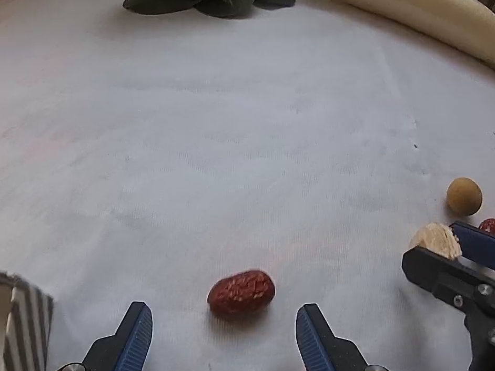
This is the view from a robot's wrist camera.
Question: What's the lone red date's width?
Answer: The lone red date is roughly 1.8cm across.

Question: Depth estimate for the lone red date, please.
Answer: The lone red date is at a depth of 13.0cm.

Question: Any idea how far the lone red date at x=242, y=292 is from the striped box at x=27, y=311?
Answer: Between the lone red date and the striped box, the distance is 9.0cm.

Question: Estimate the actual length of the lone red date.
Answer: In real life, the lone red date is about 2.9cm long.

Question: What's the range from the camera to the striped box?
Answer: From the look of it, the striped box is 11.2cm from the camera.

